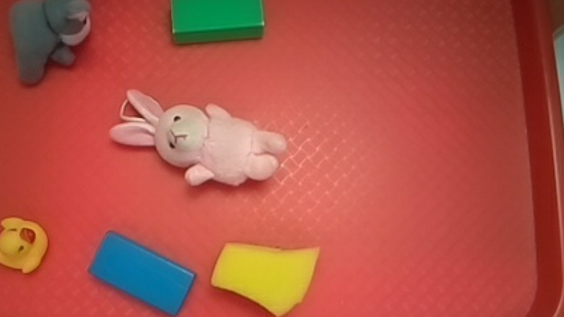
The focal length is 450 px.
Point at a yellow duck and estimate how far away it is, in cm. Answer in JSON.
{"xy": [21, 243], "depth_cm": 27.8}
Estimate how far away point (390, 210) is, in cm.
29.4
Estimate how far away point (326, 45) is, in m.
0.306
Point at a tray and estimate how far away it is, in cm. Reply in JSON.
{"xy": [553, 163], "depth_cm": 28.5}
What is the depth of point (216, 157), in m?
0.268
